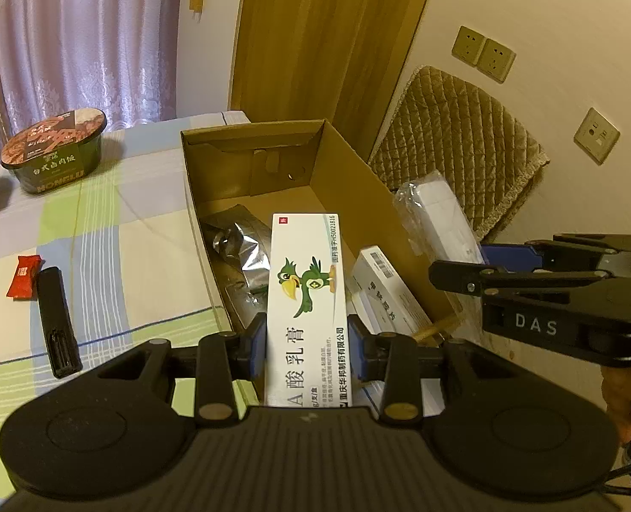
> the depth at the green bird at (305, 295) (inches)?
About 5.8 in
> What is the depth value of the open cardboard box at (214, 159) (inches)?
About 16.7 in
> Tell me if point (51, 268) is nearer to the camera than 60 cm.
Yes
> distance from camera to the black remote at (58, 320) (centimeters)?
About 28.1 cm
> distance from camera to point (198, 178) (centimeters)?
About 43.7 cm
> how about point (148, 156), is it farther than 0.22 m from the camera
Yes
